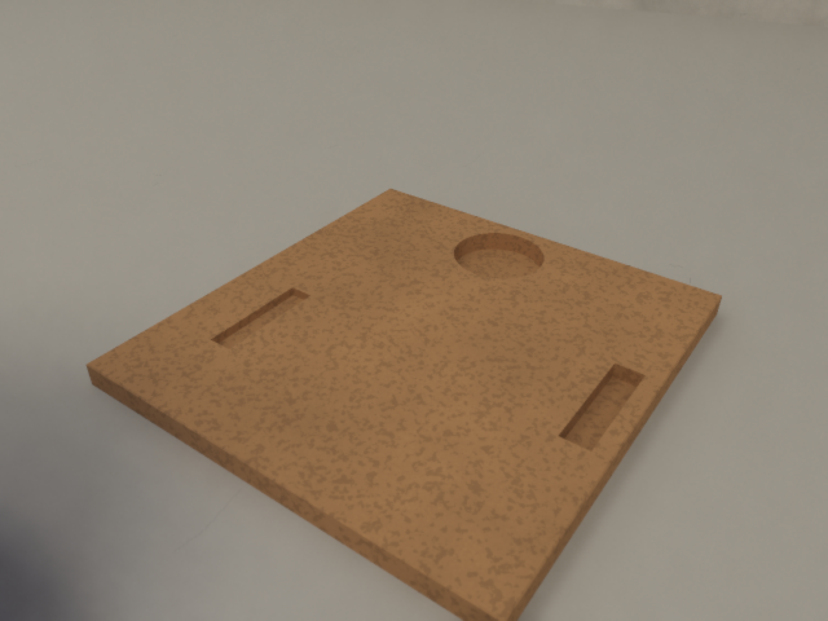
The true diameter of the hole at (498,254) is 37 mm.
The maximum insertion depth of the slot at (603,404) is 6 mm.
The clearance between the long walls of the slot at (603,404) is 11 mm.
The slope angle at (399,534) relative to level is 0 degrees.
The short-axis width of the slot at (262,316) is 9 mm.
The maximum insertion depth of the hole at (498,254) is 8 mm.
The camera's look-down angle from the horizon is 35 degrees.
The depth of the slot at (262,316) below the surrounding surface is 3 mm.
